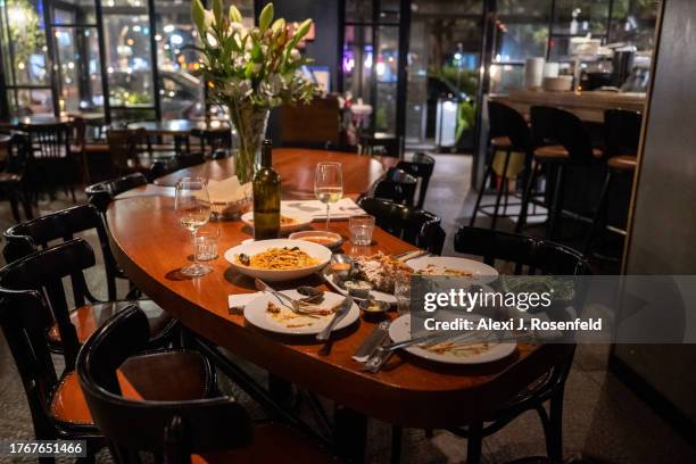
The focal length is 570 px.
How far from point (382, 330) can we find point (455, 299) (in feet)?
0.69

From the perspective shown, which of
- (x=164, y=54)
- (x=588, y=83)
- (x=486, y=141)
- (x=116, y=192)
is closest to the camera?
(x=116, y=192)

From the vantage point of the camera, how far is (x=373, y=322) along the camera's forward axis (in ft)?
4.03

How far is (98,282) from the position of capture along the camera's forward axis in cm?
389

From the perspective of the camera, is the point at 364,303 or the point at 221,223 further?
the point at 221,223

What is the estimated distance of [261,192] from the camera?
1742mm

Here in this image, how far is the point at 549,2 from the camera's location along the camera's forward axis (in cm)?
757

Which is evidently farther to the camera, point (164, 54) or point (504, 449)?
point (164, 54)

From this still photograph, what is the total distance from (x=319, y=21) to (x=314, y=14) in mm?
278

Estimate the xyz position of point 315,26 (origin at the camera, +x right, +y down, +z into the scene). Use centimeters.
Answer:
(-45, -287, 794)

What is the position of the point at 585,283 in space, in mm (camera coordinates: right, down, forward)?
(679, 148, 1629)

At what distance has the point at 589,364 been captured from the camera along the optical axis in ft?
9.27

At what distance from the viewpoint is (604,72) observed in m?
4.98

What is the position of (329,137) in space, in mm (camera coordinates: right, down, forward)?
(-184, -933, 5586)

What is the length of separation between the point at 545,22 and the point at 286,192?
7251 millimetres

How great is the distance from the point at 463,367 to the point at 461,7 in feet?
40.0

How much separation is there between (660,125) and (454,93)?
9.73m

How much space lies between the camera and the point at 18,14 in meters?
8.17

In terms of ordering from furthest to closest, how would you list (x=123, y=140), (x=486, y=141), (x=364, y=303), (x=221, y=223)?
(x=486, y=141), (x=123, y=140), (x=221, y=223), (x=364, y=303)

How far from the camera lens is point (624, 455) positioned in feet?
6.95

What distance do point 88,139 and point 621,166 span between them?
7035 mm

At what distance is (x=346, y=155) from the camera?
384 cm

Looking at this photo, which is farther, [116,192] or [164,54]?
[164,54]
